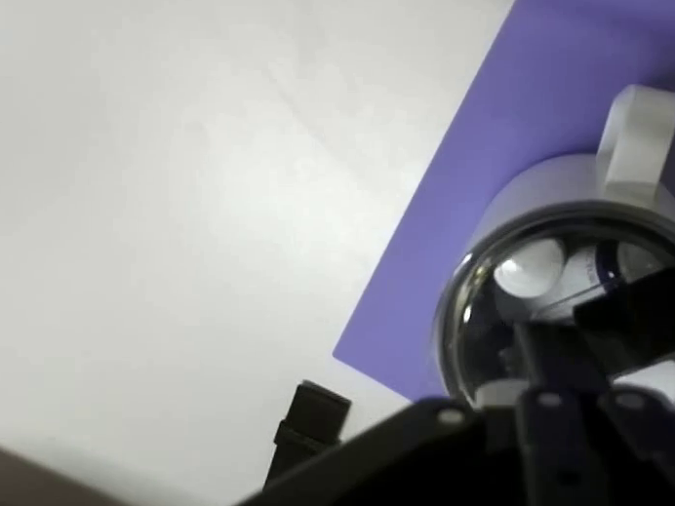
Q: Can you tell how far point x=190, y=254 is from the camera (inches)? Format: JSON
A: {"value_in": 13.4}
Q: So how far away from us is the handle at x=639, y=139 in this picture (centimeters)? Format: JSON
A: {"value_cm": 18.9}
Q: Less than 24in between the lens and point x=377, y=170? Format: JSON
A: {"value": true}
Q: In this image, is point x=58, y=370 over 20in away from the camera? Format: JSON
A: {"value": false}
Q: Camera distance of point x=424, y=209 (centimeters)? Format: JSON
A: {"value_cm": 29.9}
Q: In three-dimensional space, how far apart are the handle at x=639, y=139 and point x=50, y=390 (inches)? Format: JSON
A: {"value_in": 12.6}
